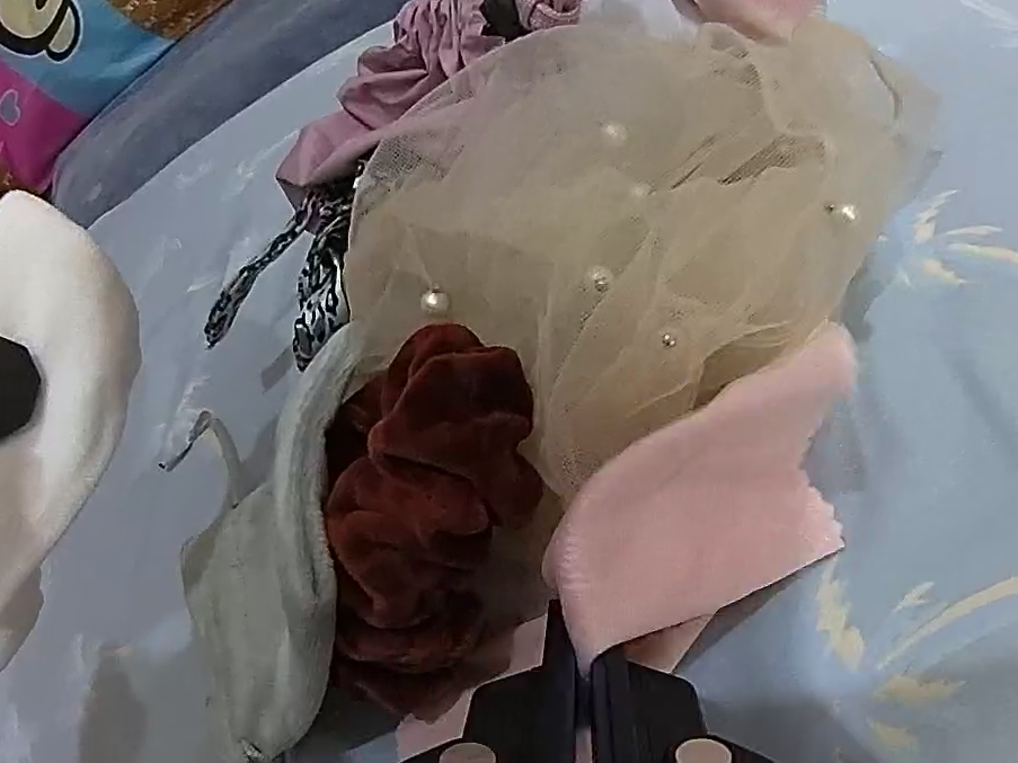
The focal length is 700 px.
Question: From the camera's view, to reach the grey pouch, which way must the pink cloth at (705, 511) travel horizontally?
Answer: left

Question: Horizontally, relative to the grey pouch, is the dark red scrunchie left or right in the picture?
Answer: right

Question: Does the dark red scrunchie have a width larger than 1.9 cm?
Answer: Yes

